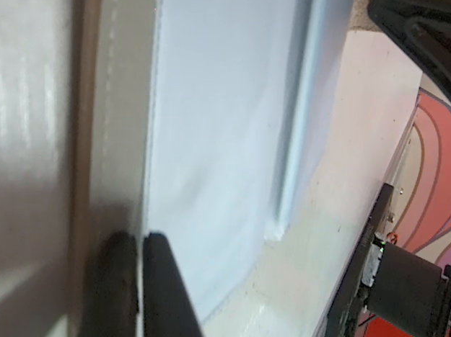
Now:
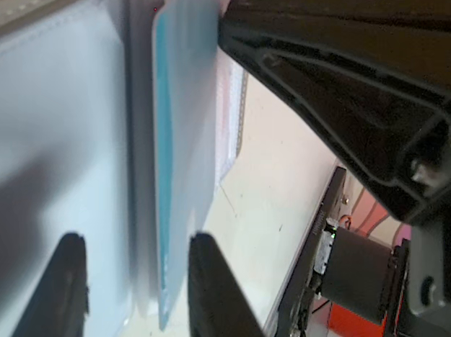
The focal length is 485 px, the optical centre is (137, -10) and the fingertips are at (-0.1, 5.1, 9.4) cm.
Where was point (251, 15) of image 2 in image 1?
out of view
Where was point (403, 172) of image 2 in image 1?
out of view
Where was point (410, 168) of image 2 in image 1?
out of view
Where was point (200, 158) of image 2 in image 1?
[321, 121]
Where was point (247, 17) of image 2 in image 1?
out of view
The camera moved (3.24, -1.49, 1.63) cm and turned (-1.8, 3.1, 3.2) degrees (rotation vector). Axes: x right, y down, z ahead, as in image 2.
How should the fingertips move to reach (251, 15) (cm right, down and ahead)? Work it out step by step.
Same point in image 1: out of view, so can't triangulate
Depth by eye ≈ 14.5 cm
Right of the camera = (x - centre x) · depth / focal length = (251 - 137) · 14.5 / 485 = 3.4 cm
Down from the camera = (y - centre y) · depth / focal length = (15 - (-10)) · 14.5 / 485 = 0.7 cm
From the fingertips = (right, down, depth) - fingertips = (3.4, 0.7, 14.5) - (-0.1, 5.1, 9.4) = (3.5, -4.4, 5.1) cm
Between the fingers? no
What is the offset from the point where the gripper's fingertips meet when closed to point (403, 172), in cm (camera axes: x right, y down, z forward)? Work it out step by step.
Same point in image 1: out of view, so can't triangulate
Depth by eye ≈ 14.2 cm
Right of the camera ≈ 7.8 cm
Down from the camera ≈ 5.0 cm
From the fingertips = (right, down, depth) - fingertips = (7.8, 5.0, 14.2) - (-0.1, 5.1, 9.4) = (7.9, -0.1, 4.8) cm
Between the fingers? no
